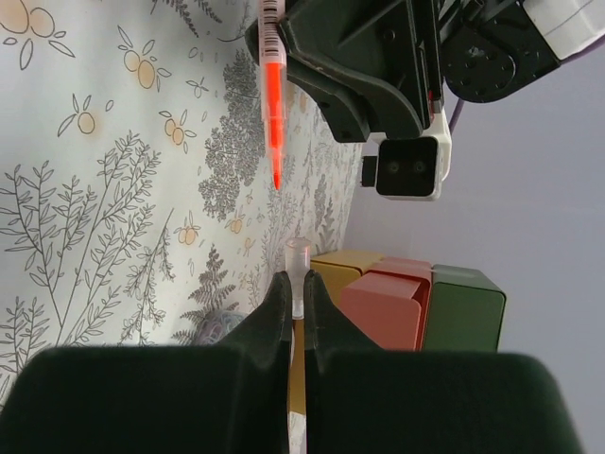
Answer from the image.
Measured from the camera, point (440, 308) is 390 millimeters away.
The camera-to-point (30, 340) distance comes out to 142 millimeters.
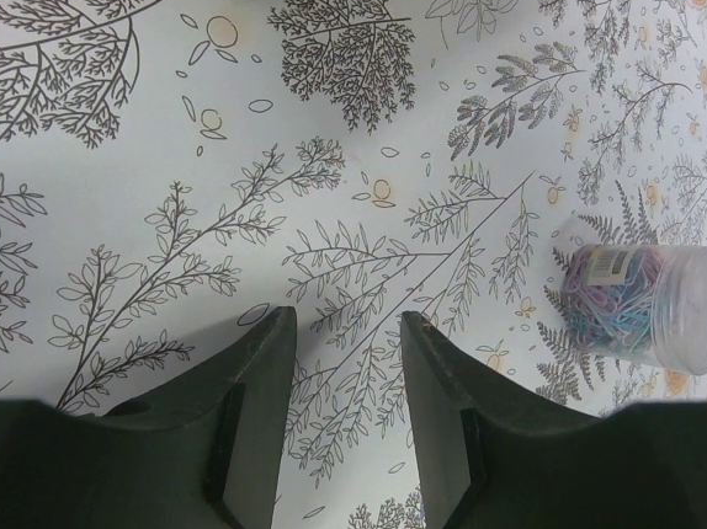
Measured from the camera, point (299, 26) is 152 millimeters away.
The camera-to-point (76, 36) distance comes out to 117 millimeters.
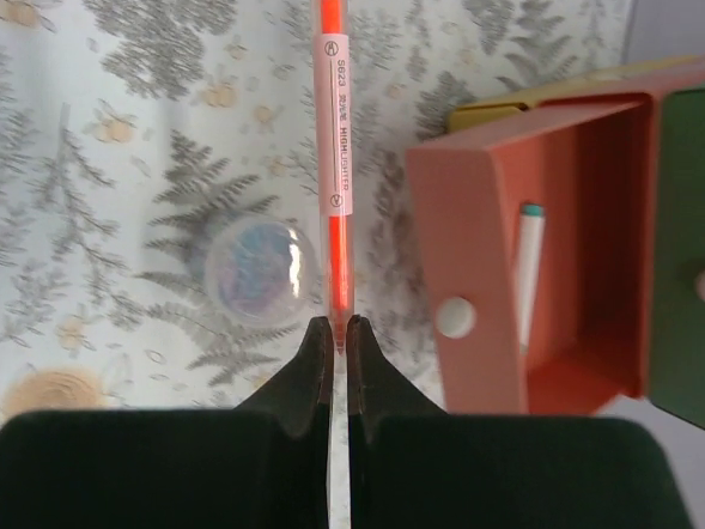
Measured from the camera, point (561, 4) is 388 millimeters away.
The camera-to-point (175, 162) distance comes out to 258 millimeters.
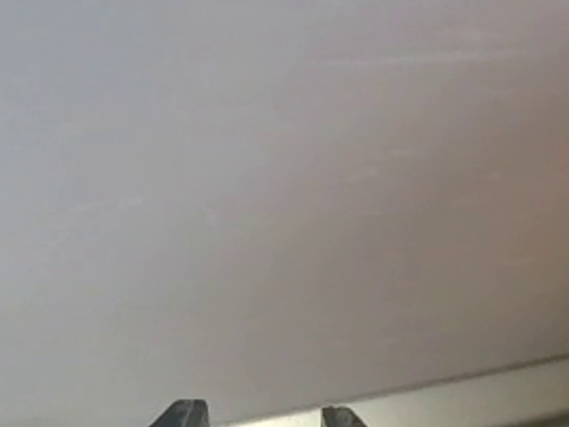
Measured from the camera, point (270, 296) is 216 millimeters away.
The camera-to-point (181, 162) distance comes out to 172 millimeters.
